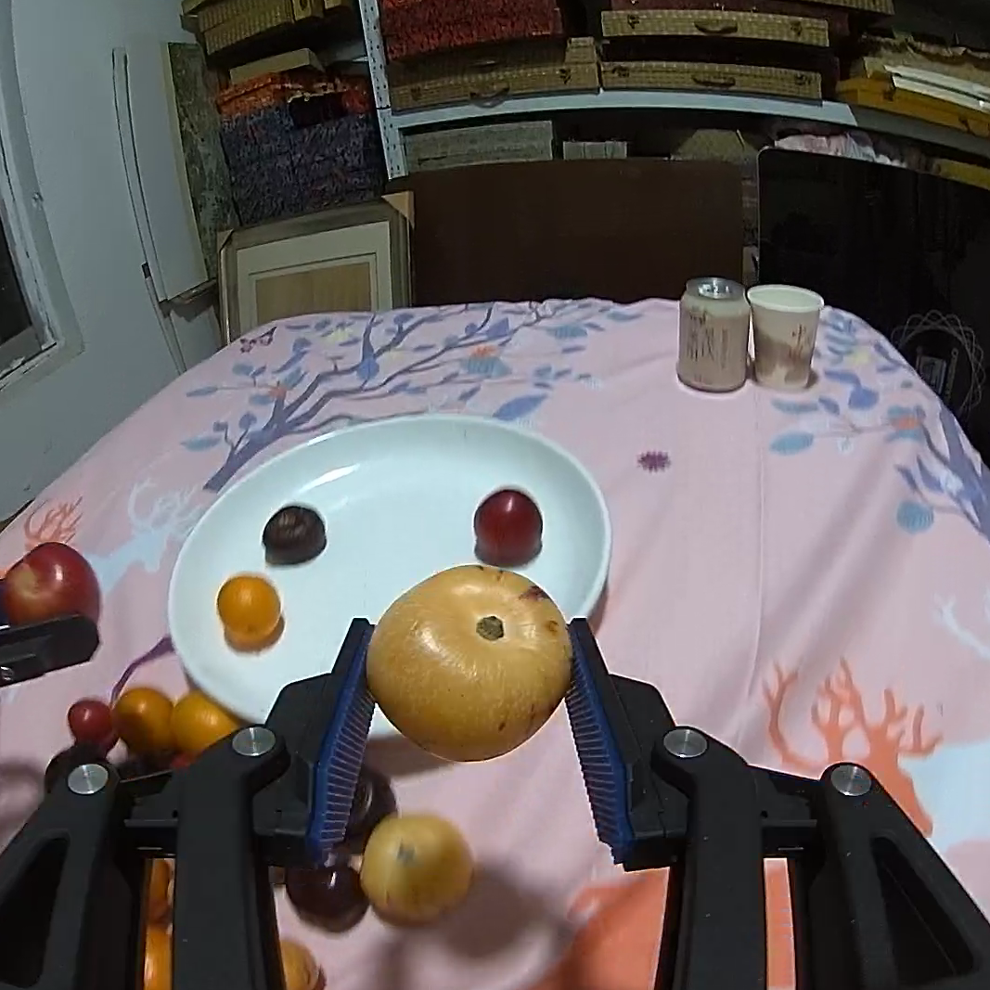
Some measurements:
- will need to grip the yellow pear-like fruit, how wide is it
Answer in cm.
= 4.1
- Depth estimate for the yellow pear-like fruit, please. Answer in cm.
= 10.5
